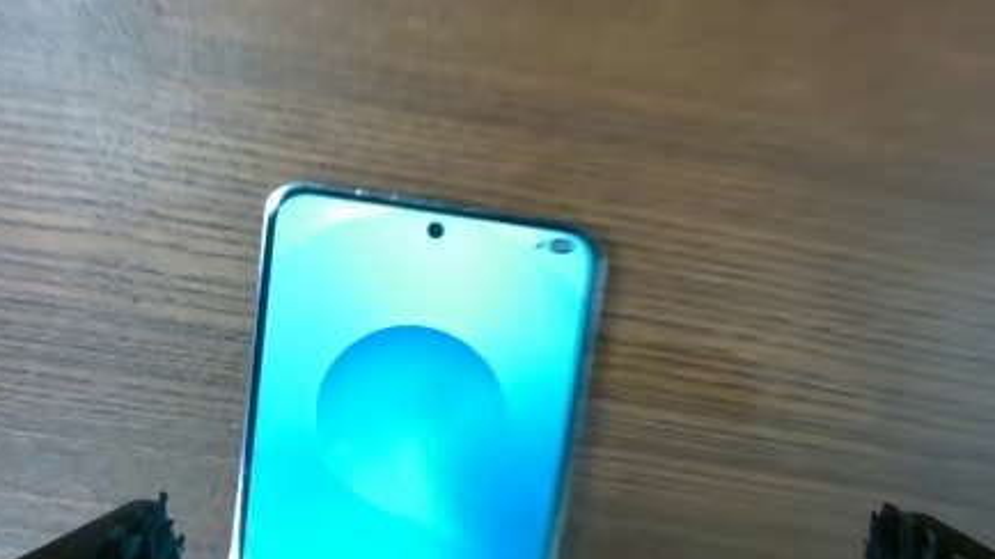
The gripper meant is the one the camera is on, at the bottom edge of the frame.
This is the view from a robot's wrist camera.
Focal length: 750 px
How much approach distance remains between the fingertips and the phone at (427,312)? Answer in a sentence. Along the gripper's pointing direction, the phone at (427,312) lies ahead of the fingertips by 6.9 centimetres.
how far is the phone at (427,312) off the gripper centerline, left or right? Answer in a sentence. The left/right displacement of the phone at (427,312) relative to the tool tip is 2.3 centimetres left.
